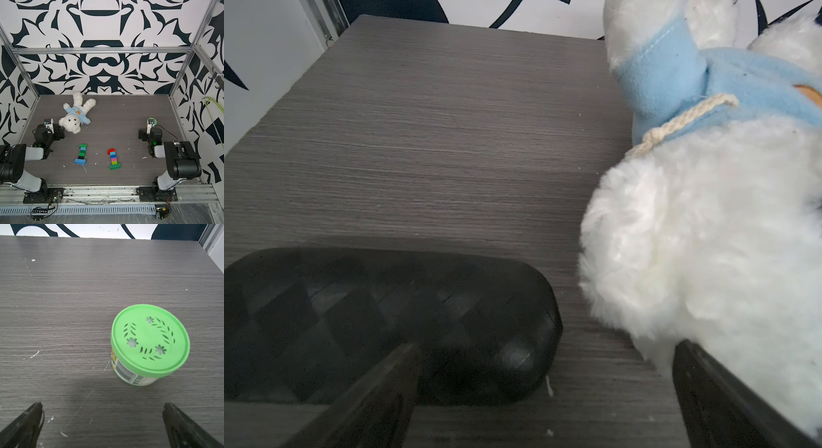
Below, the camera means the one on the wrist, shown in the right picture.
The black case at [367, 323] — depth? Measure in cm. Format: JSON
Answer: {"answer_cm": 11.1}
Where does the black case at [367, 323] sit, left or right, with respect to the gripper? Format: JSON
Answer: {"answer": "left"}
